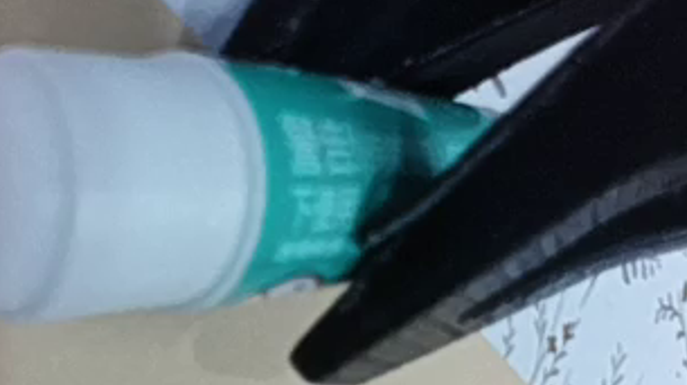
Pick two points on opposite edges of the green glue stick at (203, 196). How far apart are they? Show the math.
Actual size ≈ 1.7 cm
Edges: (200, 307), (207, 57)
Apparent size = √((207 − 200)² + (307 − 57)²) = 250 px
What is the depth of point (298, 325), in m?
0.096
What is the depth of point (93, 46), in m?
0.075
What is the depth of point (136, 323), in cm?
8.0
